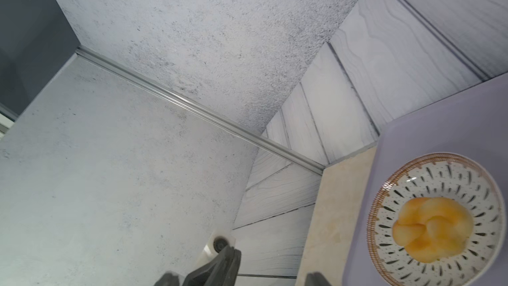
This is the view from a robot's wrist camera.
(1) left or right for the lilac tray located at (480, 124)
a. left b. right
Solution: b. right
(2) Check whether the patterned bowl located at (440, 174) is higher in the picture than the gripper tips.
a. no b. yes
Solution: b. yes
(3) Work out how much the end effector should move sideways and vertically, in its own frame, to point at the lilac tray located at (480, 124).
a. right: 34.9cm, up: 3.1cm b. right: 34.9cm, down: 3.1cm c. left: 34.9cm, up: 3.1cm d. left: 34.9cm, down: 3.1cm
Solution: b. right: 34.9cm, down: 3.1cm
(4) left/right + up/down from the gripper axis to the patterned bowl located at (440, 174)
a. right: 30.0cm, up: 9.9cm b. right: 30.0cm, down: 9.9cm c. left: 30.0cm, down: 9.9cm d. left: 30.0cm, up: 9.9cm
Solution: b. right: 30.0cm, down: 9.9cm
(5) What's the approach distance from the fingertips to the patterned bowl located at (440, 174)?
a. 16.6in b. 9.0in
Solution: b. 9.0in
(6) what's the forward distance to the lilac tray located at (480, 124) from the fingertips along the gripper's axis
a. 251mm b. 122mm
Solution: a. 251mm
